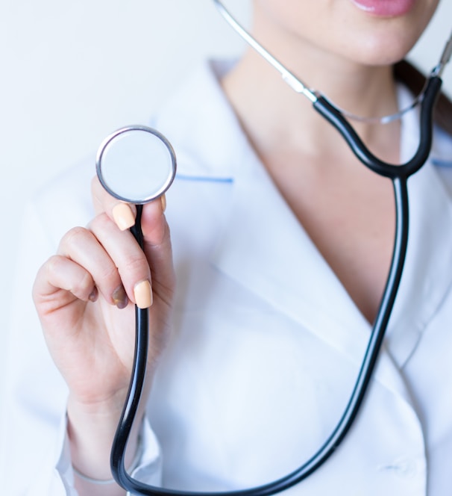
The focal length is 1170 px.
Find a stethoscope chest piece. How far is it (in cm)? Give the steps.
Location: (136, 164)
Opposite edges: (96, 160), (175, 168)
Span in pixels = √((175 - 96)² + (168 - 160)²) = 79 px
Actual span ≈ 4.6 cm
Distance = focal length × actual span / span in pixels = 1170 × 4.6 / 79 = 68.1 cm
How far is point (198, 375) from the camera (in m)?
0.857
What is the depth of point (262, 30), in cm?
94.5
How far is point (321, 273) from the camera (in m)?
0.847
